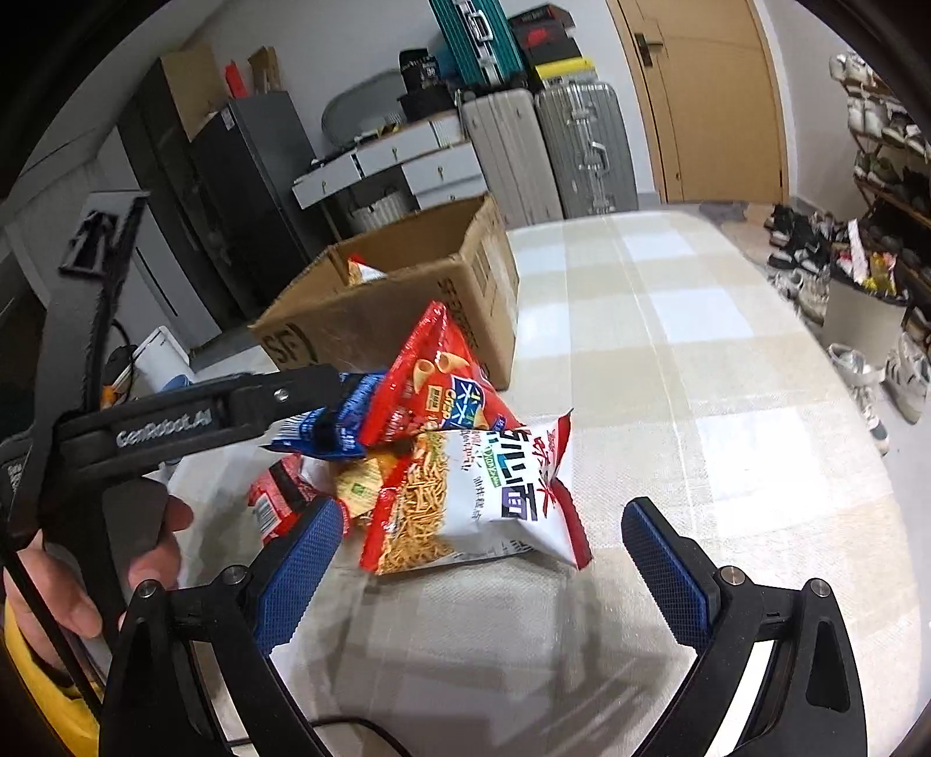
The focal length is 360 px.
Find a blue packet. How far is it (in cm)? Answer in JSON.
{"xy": [324, 435], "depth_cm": 17.5}
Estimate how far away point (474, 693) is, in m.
0.125
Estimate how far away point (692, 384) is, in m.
0.212
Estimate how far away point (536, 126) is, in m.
1.217
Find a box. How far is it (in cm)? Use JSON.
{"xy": [334, 335], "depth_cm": 24.6}
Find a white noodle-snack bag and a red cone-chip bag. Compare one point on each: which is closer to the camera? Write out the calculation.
White noodle-snack bag: at (473, 495), depth ≈ 15.0 cm
Red cone-chip bag: at (434, 387), depth ≈ 19.1 cm
Depths: 15.0 < 19.1
Answer: white noodle-snack bag
